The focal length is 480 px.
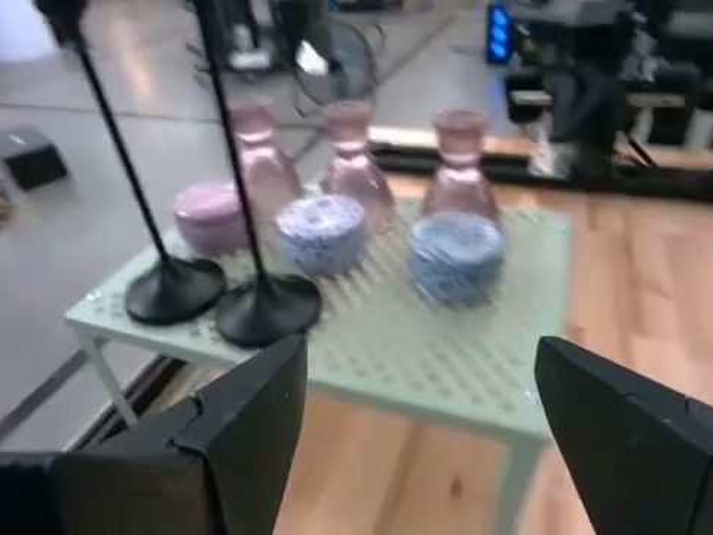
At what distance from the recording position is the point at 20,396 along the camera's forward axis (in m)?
1.612

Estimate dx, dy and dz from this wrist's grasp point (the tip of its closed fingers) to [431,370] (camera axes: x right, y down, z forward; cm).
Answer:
(2.6, 3.7, 15.4)

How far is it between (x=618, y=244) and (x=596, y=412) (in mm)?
553

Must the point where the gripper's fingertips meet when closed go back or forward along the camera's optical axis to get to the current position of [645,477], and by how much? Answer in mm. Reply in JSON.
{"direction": "back", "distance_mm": 41}

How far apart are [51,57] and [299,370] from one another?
6487mm

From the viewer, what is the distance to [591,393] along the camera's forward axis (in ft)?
0.267

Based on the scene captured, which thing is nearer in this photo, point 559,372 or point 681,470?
point 681,470

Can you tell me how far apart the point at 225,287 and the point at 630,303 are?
397mm

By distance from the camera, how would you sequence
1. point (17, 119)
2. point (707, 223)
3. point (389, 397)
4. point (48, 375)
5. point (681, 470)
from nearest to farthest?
point (681, 470) → point (389, 397) → point (707, 223) → point (48, 375) → point (17, 119)

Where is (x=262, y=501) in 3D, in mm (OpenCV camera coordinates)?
(-16, 39, 80)

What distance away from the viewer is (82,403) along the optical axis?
1.563 m

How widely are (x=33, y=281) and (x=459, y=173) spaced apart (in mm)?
2327

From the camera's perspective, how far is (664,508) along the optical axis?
6.4 cm

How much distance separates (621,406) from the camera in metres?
0.073

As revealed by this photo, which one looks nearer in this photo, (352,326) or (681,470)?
(681,470)

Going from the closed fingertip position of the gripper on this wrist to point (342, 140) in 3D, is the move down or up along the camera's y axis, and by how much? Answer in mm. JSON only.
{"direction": "up", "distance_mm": 113}

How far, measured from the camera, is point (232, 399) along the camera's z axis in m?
0.074

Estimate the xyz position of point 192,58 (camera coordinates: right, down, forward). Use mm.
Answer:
(-1564, -1996, 4665)

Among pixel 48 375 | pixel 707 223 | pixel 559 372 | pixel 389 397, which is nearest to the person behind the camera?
pixel 559 372

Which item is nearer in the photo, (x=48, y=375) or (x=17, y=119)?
(x=48, y=375)

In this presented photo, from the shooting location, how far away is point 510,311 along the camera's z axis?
0.293m

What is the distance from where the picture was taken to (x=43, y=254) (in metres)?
2.300

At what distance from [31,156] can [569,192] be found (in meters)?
3.098

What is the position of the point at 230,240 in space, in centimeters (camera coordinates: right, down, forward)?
(-9.2, -2.0, 36.0)

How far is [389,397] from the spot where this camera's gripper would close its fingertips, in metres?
0.151

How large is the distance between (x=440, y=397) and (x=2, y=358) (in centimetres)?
202.2

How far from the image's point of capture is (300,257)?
32.4 cm
